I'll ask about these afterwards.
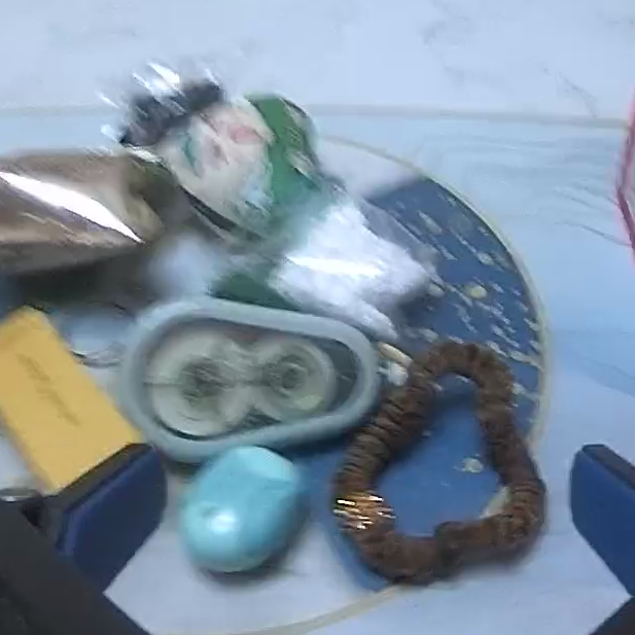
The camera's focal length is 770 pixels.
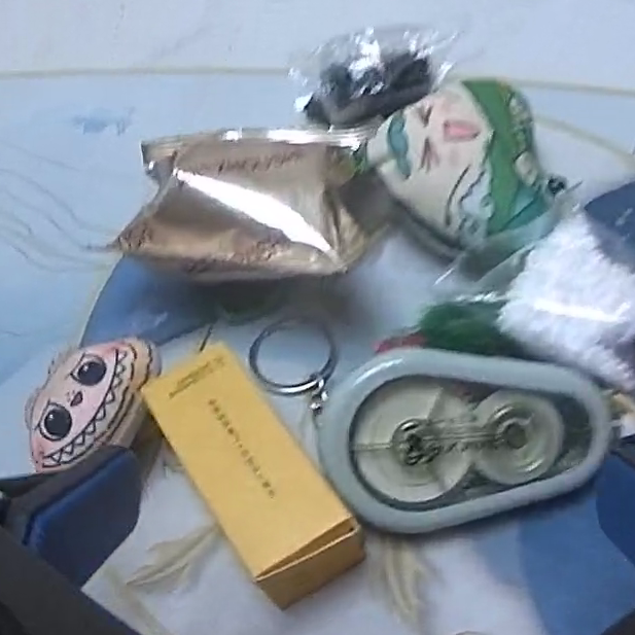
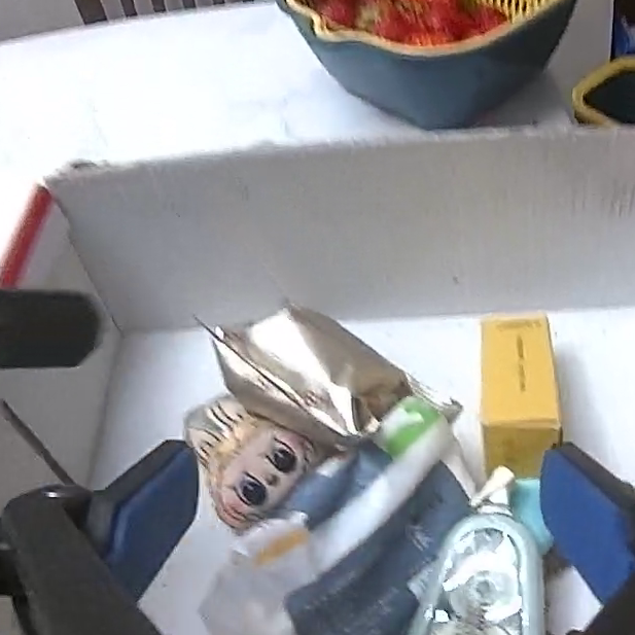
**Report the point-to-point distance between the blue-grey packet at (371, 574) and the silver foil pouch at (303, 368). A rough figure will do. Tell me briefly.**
Straight line: 0.08 metres.

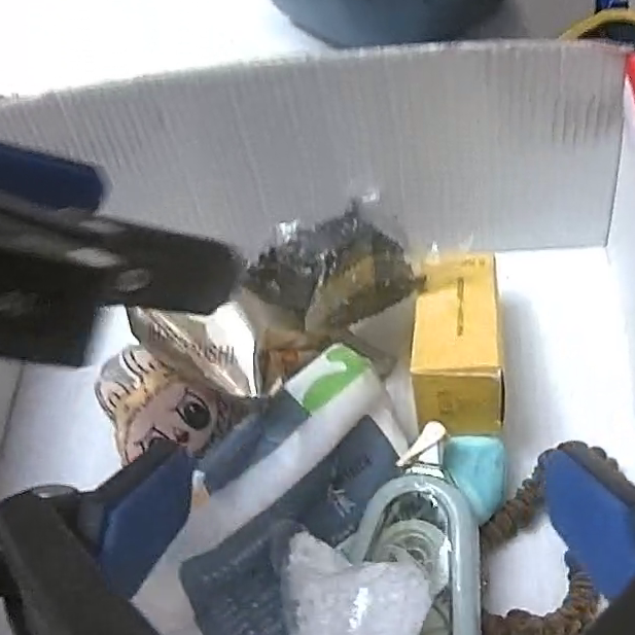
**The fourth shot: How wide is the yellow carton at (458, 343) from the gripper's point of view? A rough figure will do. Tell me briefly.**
0.03 metres

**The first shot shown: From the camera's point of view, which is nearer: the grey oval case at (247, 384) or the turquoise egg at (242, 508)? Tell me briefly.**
Should be the turquoise egg.

